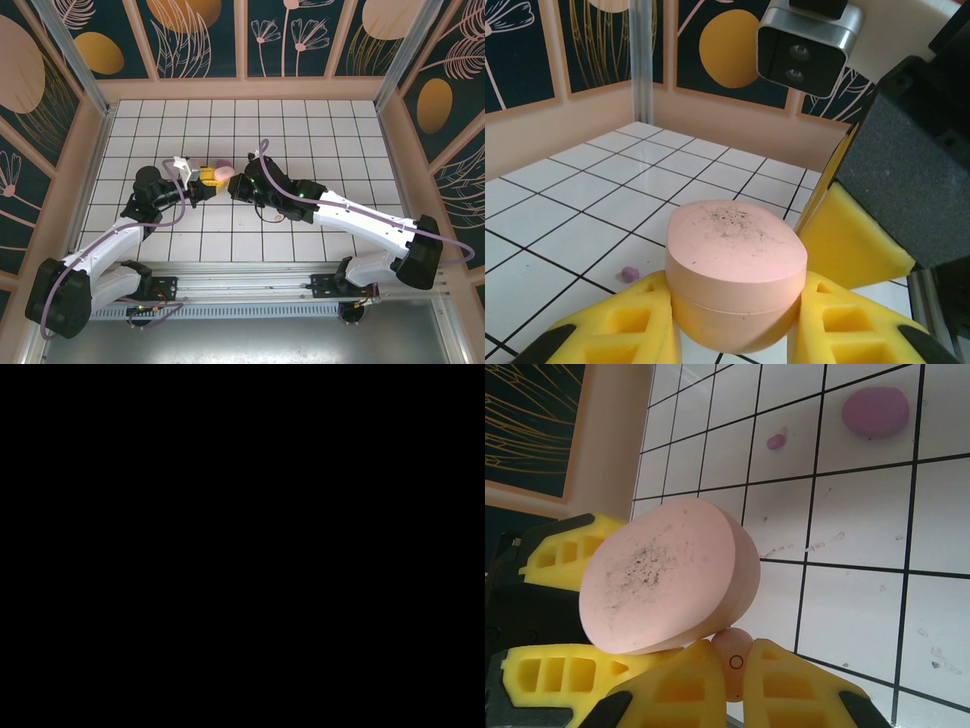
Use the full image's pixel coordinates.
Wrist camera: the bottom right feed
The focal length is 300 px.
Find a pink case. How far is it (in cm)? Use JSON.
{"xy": [667, 579], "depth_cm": 7.9}
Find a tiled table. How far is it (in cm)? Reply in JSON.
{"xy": [864, 615], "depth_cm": 28.2}
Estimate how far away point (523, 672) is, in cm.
10.6
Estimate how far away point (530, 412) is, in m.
0.555
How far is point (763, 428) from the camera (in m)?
0.402
